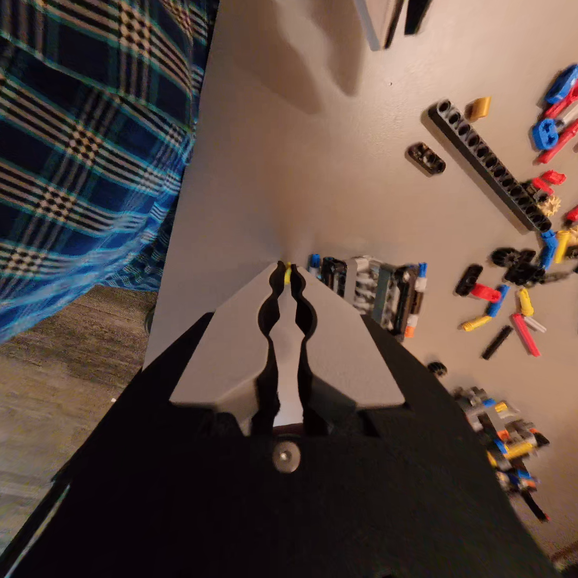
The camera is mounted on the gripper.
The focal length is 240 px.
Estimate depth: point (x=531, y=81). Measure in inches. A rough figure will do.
Its depth is about 5in.
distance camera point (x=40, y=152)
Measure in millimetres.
Looks like 66mm.
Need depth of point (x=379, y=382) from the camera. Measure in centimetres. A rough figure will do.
Approximately 7cm.
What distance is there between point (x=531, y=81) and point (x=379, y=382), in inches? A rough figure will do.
Looks like 7in.
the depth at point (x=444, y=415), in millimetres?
61mm.
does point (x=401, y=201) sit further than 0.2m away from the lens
no
